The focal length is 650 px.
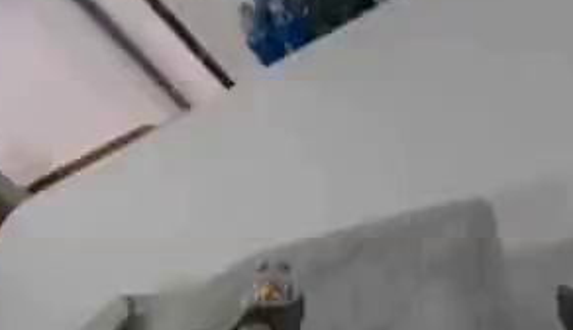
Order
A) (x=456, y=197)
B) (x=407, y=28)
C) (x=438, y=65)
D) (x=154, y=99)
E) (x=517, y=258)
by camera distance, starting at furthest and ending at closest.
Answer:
(x=154, y=99)
(x=407, y=28)
(x=438, y=65)
(x=456, y=197)
(x=517, y=258)

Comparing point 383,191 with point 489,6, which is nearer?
point 383,191

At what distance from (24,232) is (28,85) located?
1927mm

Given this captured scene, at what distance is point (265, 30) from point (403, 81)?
40.38 inches

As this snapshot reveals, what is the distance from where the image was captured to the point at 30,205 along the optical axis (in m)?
0.741

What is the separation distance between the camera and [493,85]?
368mm

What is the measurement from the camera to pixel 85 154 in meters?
2.665

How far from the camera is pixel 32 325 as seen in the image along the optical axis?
0.547 metres

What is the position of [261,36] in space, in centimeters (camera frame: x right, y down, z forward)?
(-4.6, -27.4, 142.7)

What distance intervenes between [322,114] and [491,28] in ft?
0.443

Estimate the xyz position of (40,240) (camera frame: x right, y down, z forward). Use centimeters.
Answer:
(-22.3, 7.0, 65.8)

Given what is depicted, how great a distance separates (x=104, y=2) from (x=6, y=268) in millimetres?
1683

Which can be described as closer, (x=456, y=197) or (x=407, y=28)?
(x=456, y=197)

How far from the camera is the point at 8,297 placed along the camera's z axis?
613 millimetres

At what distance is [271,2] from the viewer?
140.7 centimetres

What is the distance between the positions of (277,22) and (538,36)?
105.5cm

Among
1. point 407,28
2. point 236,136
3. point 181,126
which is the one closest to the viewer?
point 407,28

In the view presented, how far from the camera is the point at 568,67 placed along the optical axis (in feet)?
1.094

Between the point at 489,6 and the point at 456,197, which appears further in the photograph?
the point at 489,6

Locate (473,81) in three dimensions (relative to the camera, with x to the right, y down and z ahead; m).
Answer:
(0.113, -0.051, 0.381)

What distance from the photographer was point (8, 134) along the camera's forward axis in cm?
266.2

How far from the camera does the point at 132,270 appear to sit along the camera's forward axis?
0.501m

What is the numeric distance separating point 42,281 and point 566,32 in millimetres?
465
